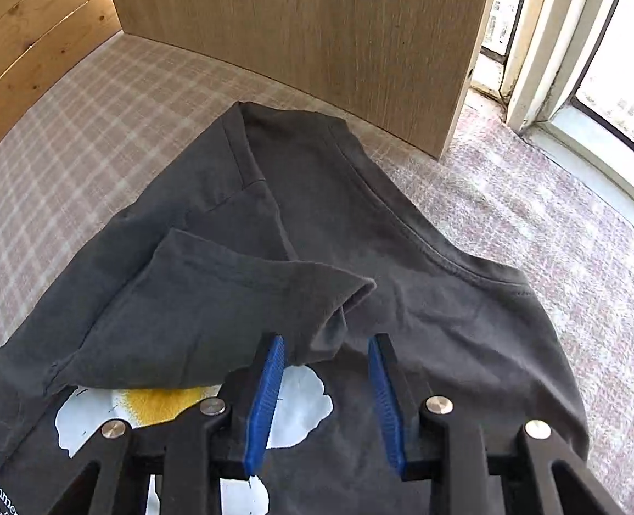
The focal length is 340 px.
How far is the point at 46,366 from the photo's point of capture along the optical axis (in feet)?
0.581

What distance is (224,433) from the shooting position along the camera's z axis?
0.240 ft

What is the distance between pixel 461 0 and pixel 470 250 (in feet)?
0.532

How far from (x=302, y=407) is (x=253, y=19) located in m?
0.318

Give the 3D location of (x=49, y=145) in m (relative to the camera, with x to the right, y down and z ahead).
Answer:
(-0.358, -0.149, 0.323)

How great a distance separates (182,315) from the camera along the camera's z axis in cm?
19.2

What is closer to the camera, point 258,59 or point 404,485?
point 404,485

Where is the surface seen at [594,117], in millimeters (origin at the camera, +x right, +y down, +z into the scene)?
(259, -131, 212)

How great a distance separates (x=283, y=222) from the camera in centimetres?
22.5

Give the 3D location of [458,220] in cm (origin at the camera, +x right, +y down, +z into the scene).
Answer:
(10.0, -2.6, 22.3)

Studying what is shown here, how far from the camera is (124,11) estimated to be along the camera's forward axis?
0.364 m

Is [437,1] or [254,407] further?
[437,1]

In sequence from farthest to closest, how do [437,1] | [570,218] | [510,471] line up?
1. [570,218]
2. [437,1]
3. [510,471]

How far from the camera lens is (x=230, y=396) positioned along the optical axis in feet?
0.281

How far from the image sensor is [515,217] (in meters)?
0.217

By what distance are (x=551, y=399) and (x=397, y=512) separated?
0.376 feet

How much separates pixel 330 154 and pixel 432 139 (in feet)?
0.258

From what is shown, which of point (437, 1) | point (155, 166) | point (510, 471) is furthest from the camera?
point (155, 166)

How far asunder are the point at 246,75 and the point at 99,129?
187mm

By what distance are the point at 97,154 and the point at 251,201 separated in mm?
219

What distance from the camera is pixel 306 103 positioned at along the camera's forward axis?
283 millimetres

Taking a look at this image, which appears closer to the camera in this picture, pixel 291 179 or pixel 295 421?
pixel 295 421

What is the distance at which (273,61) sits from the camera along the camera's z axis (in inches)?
11.05
